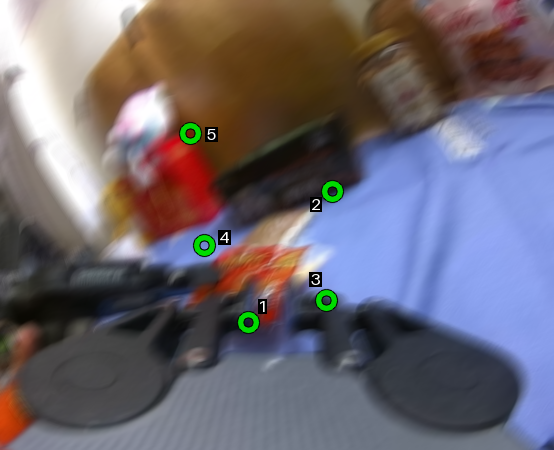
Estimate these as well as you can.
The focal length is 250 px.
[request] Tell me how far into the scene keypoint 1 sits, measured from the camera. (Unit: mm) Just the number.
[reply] 90
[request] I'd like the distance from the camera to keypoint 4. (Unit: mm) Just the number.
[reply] 403
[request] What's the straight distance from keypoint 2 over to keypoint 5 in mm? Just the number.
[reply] 405
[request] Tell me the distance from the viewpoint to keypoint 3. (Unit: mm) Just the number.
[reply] 94
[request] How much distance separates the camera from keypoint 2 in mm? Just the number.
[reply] 309
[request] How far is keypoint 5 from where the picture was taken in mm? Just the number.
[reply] 564
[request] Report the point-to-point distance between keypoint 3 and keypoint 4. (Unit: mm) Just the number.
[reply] 334
